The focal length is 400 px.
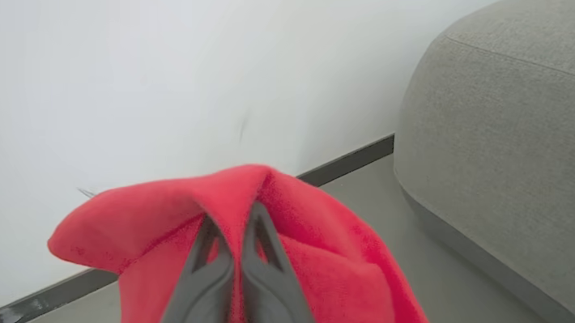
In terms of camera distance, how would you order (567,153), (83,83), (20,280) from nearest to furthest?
1. (567,153)
2. (83,83)
3. (20,280)

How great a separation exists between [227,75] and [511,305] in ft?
1.670

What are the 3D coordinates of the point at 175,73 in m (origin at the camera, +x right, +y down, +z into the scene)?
(-0.162, -0.128, 0.562)

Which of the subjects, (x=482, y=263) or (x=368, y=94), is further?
(x=368, y=94)

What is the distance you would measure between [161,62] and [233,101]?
0.444ft

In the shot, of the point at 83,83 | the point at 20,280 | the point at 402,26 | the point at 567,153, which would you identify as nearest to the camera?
the point at 567,153

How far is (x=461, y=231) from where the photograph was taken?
54.2cm

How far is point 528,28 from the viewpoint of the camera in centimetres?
43.4

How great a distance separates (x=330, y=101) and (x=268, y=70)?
5.98 inches

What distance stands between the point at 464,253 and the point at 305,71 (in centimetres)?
36.8

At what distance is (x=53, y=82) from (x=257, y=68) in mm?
298

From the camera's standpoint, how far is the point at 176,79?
1.860 feet

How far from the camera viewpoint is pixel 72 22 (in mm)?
462

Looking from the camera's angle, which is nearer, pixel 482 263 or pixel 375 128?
pixel 482 263

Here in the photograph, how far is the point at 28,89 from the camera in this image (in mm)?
470

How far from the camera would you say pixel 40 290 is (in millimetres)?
613

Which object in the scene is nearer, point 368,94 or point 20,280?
point 20,280

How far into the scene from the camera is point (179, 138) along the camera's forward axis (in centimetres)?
61.6

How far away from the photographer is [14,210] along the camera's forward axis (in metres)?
0.532

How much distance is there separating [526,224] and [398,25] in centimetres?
43.2

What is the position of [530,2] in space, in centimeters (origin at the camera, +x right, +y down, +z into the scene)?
(27.9, -18.3, 47.8)

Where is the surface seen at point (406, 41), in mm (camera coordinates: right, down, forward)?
(221, -224, 766)

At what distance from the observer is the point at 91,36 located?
480 mm
